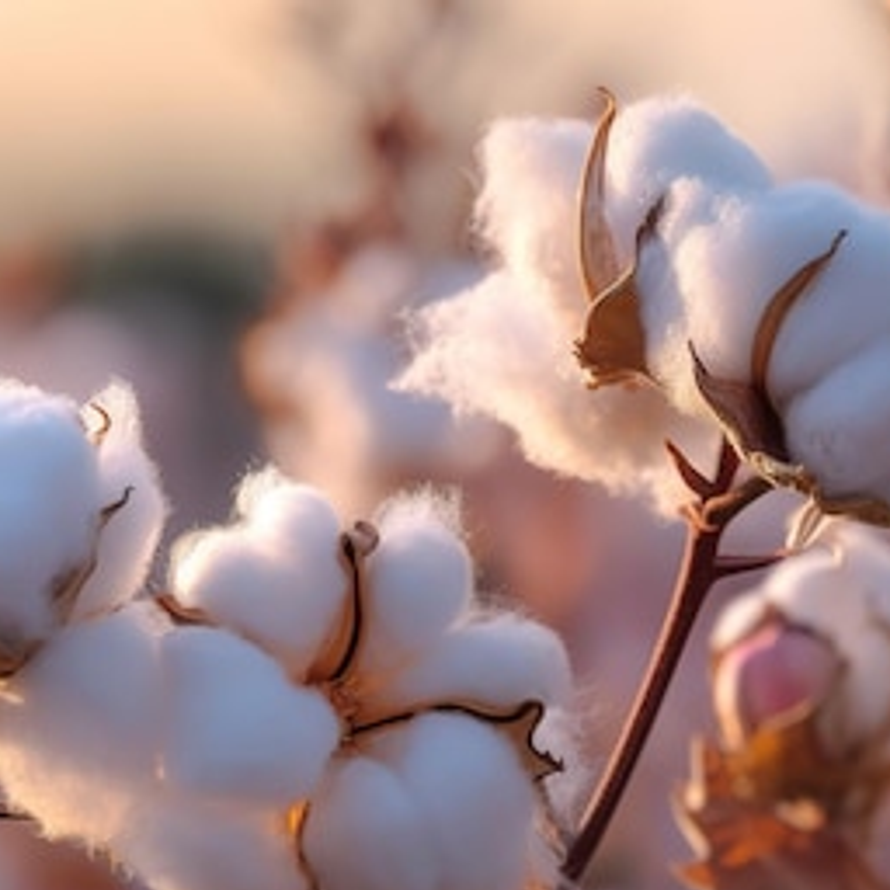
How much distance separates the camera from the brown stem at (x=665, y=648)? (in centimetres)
Approx. 86.9 cm
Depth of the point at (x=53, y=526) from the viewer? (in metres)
Approx. 0.811 m
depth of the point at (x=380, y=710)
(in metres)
Approx. 0.858 m
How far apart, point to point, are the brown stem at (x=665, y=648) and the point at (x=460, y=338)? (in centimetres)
Approx. 8.3 cm
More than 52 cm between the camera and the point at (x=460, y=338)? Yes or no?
Yes
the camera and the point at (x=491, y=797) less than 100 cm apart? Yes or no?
Yes
